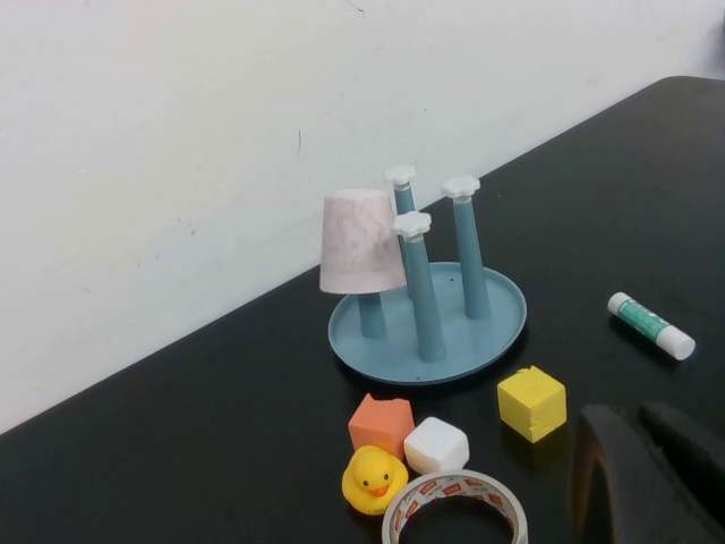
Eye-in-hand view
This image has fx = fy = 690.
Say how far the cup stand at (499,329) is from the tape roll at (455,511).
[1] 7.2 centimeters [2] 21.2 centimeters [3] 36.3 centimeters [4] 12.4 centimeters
[2] 21.2 centimeters
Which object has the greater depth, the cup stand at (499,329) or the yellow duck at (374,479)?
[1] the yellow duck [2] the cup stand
[2] the cup stand
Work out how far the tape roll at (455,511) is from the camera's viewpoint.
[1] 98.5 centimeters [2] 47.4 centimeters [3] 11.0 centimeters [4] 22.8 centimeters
[2] 47.4 centimeters
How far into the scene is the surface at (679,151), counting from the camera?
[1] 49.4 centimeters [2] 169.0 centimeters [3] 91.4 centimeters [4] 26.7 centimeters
[3] 91.4 centimeters
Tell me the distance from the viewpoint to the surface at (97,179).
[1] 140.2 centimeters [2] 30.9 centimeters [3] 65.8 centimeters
[3] 65.8 centimeters
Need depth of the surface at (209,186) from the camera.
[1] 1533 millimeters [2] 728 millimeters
[2] 728 millimeters
